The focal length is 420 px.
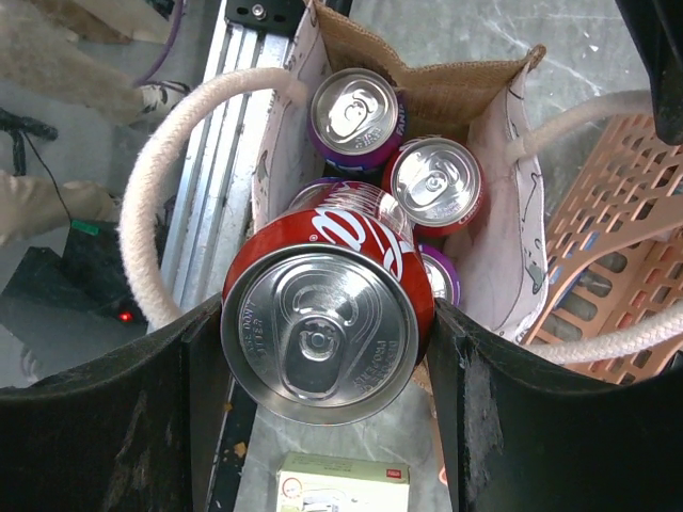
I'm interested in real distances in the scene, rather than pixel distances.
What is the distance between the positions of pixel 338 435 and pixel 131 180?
31.7cm

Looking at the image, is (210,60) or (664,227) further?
(210,60)

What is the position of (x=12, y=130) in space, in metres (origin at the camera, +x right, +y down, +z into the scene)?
(-0.990, -0.359, 1.218)

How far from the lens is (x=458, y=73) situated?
0.731ft

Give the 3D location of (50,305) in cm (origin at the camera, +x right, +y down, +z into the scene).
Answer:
(-60.5, 10.7, 84.0)

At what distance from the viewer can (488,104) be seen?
0.896ft

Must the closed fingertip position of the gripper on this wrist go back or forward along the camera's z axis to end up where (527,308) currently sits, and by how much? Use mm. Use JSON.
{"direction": "forward", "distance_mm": 79}

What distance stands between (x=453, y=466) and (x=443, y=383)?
22 mm

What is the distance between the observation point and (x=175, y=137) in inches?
5.74

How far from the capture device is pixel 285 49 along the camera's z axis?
37.7 cm

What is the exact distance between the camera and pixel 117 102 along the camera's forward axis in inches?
41.10

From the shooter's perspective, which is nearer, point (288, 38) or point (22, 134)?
point (288, 38)

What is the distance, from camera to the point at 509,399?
75 mm

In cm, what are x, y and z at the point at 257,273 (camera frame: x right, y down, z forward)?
(-2.5, 0.6, 11.3)

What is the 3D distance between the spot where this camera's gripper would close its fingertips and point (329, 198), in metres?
0.038

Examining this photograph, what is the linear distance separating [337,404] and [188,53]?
136.2cm

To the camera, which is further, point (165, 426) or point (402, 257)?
point (402, 257)

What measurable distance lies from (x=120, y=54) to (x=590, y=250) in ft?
4.628

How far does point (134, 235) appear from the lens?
133 mm

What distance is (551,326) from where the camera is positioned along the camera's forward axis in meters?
0.358

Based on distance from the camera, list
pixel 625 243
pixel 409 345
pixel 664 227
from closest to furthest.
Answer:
pixel 409 345
pixel 664 227
pixel 625 243

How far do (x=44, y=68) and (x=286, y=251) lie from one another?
1015 millimetres

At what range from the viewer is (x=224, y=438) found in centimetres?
41.0

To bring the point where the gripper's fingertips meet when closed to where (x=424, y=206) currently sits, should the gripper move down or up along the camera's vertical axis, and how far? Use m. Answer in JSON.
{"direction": "up", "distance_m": 0.045}

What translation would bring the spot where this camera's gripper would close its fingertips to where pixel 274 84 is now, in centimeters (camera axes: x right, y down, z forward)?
(-3.4, -9.9, 5.6)

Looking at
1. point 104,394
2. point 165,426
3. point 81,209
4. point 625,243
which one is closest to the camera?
point 104,394
